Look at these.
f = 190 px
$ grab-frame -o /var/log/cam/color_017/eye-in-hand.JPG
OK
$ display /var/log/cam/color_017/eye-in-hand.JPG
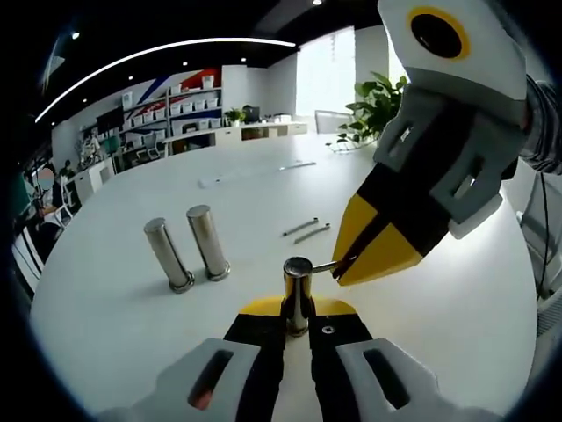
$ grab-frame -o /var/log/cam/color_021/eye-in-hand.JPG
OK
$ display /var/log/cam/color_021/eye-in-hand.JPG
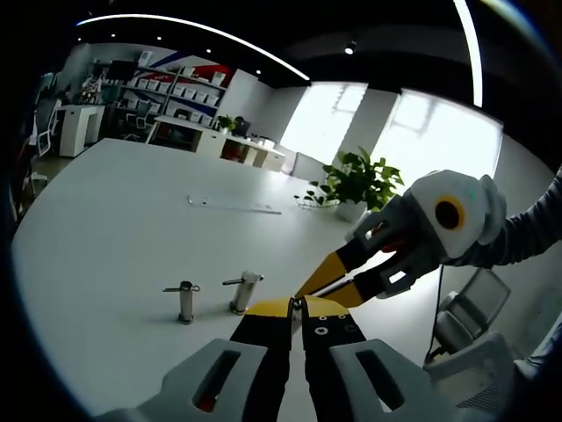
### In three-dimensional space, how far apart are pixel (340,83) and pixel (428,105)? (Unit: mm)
approximately 1980 mm

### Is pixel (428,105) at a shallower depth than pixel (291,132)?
yes

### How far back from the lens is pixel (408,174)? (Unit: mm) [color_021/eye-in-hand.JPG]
approximately 2194 mm

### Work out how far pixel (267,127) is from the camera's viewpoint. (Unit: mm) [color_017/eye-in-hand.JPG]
approximately 3214 mm

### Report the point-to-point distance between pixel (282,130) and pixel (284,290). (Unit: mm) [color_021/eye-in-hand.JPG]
approximately 4590 mm

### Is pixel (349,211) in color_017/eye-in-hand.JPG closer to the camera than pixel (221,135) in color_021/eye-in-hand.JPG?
yes

